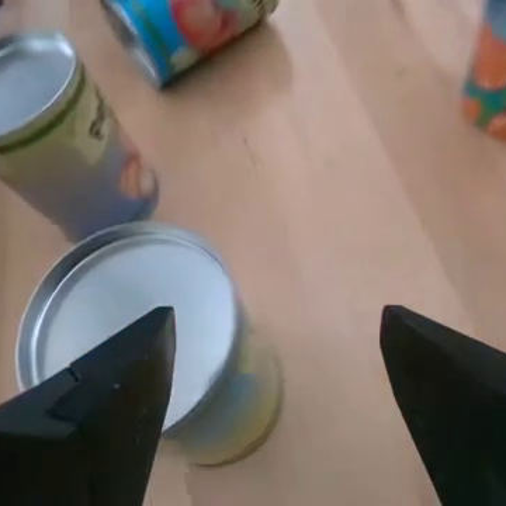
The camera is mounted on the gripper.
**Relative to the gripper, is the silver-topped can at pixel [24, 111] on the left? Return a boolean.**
True

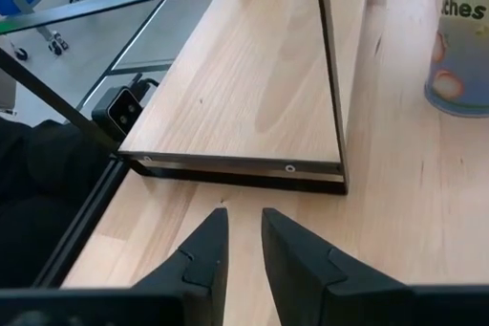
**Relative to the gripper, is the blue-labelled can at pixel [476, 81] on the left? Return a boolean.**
False

